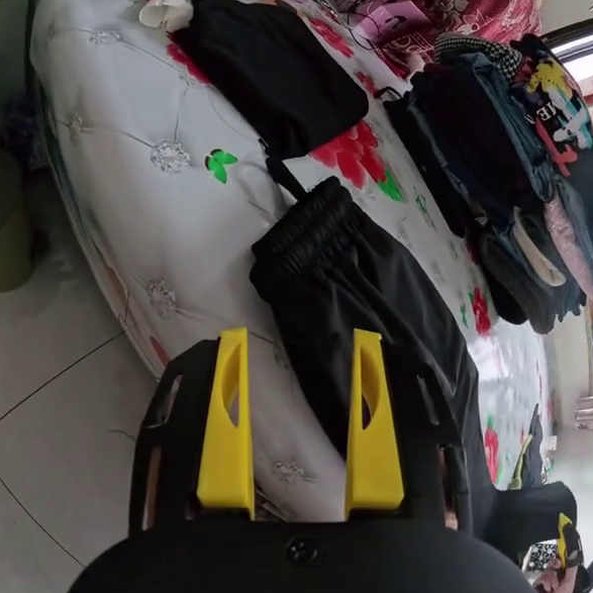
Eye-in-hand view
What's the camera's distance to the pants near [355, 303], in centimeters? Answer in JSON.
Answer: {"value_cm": 21.7}
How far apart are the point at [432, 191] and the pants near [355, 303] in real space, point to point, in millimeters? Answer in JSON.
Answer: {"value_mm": 497}
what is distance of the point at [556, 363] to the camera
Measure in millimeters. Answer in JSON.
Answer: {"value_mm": 1458}
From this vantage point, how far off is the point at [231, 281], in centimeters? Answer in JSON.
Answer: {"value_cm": 22.3}
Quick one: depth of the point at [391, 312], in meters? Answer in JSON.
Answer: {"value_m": 0.232}
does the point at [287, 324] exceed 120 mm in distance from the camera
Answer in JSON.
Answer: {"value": true}
